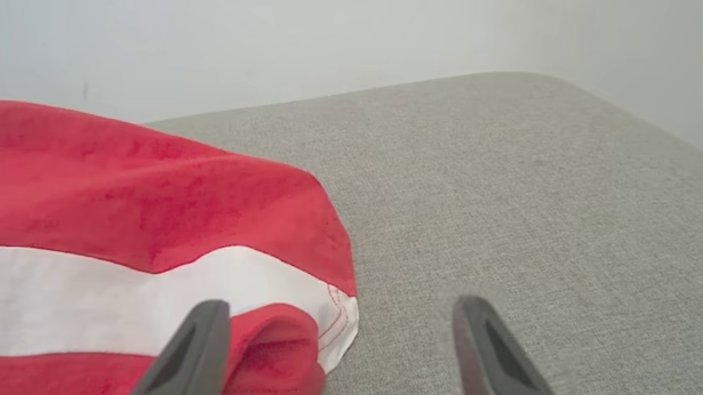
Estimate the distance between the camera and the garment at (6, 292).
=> 188 millimeters.
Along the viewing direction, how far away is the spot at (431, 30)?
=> 690 millimeters.
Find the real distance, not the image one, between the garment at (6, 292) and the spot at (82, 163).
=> 77 millimeters.
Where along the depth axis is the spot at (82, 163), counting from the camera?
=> 250 millimeters.
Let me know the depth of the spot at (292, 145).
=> 393 millimeters.
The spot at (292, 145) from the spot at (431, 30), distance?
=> 361 millimeters.
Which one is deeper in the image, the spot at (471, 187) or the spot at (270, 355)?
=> The spot at (471, 187).
